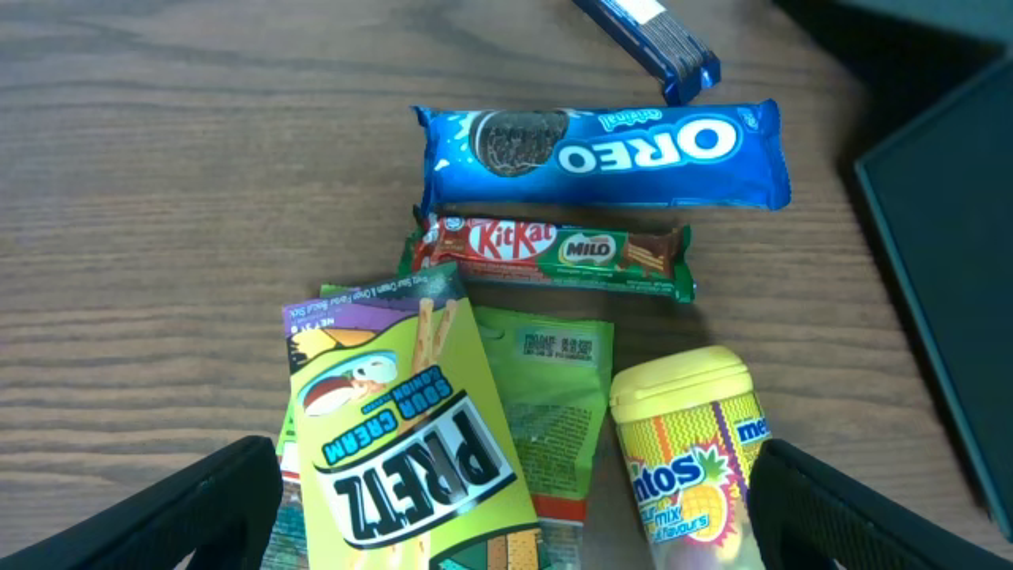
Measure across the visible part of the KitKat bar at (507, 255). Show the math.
Actual size ~ 13.7 cm
Edge pixels: (403, 251), (688, 263)
Size in pixels = sqrt((688 - 403)**2 + (263 - 251)**2) = 285 px
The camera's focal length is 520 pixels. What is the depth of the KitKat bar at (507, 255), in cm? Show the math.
Distance = focal length * actual size / size in pixels = 520 * 13.7 / 285 = 25.0 cm
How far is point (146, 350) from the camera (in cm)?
24.3
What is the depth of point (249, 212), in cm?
26.5
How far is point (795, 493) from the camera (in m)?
0.080
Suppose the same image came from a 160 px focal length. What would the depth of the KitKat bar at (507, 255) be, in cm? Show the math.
Distance = focal length * actual size / size in pixels = 160 * 13.7 / 285 = 7.7 cm
